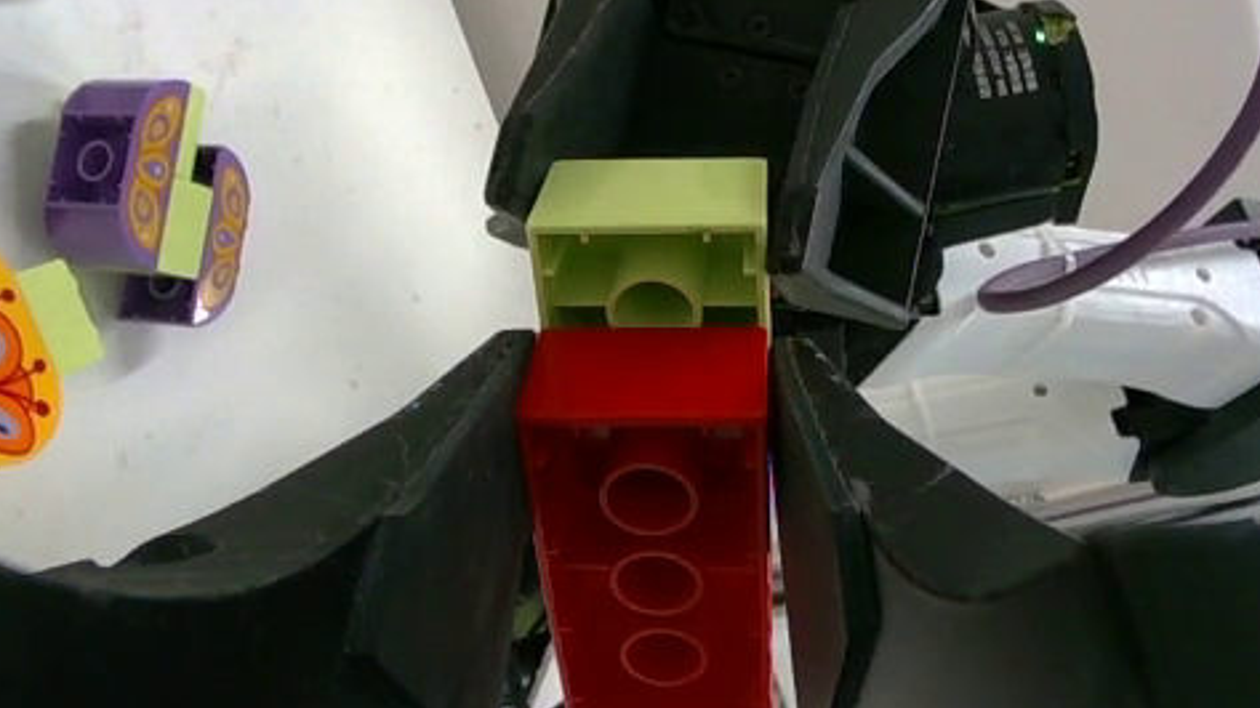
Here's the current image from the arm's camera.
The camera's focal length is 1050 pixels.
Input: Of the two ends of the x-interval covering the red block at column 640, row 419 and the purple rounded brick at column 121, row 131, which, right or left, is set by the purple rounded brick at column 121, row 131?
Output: left
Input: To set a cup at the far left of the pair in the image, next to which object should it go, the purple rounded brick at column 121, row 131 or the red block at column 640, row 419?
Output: the purple rounded brick
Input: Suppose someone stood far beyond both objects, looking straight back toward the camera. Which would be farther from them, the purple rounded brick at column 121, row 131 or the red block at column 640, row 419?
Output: the red block
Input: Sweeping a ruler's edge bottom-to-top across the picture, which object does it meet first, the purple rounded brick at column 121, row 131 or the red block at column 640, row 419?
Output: the red block
